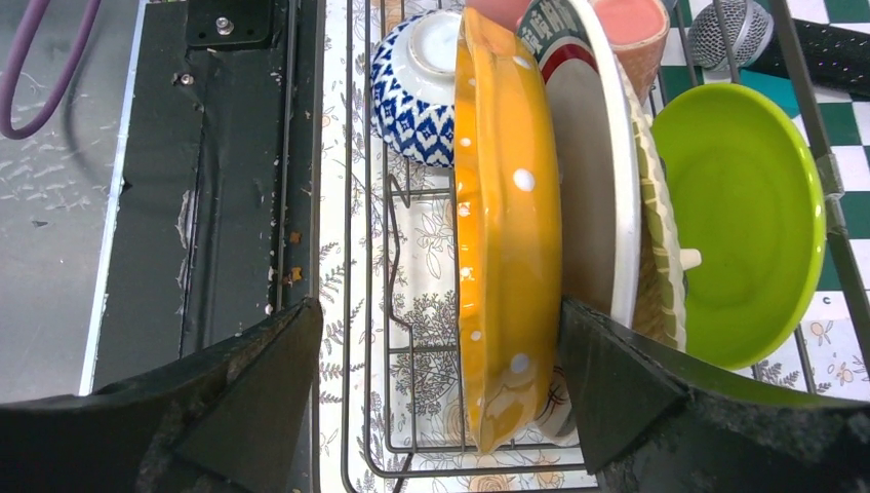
- Sideways move to line up with the lime-green plate near <744, 185>, please. I need it in centimetres. Number only. Count right as positive.
= 14.4
- Are the gripper fingertips closer than 2 centimeters to the yellow-orange plate near <509, 220>?
= no
- Estimate the camera's range to the lime-green plate near <744, 185>. I need it in centimetres. Number only.
= 20.6
